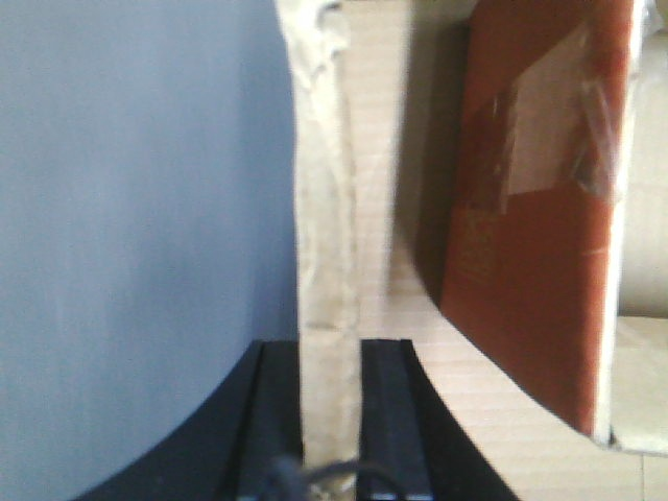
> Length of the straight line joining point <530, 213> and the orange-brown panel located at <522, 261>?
around 15 mm
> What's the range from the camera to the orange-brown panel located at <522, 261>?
around 151 mm
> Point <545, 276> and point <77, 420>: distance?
around 342 mm
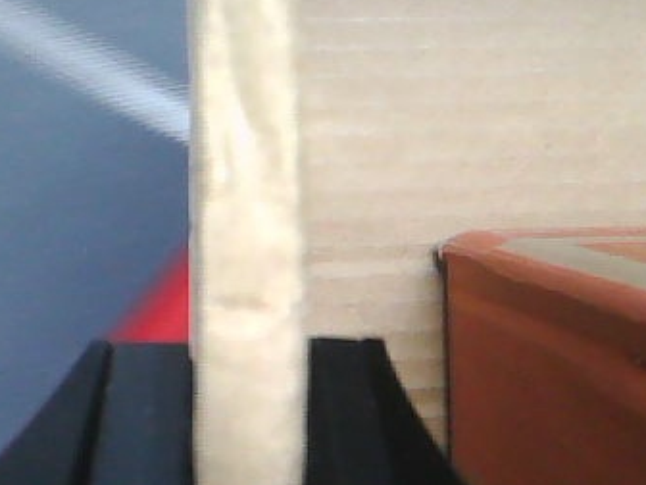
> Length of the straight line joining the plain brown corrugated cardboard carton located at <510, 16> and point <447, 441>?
around 118 mm
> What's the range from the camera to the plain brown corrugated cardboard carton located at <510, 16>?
around 272 mm
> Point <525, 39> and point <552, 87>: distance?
around 16 mm
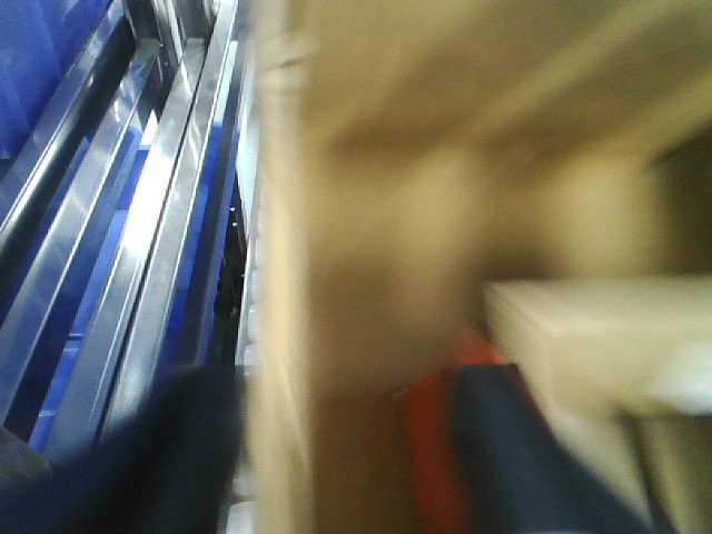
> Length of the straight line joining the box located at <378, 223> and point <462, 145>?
around 86 mm
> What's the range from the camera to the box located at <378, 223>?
around 394 mm
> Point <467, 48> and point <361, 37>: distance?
around 64 mm
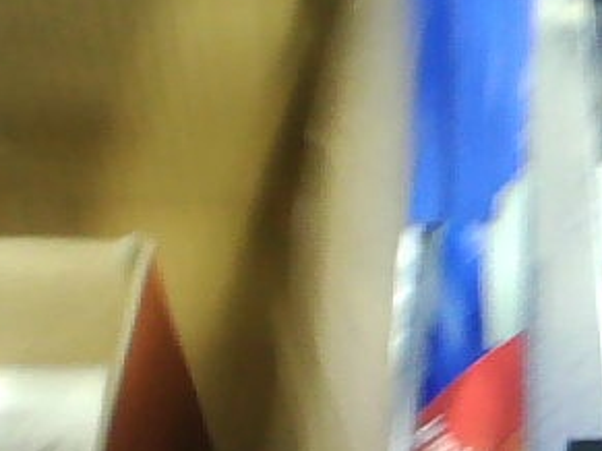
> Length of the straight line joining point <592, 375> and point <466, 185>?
around 152 mm
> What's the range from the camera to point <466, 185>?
around 552 mm
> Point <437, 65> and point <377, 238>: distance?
around 279 mm
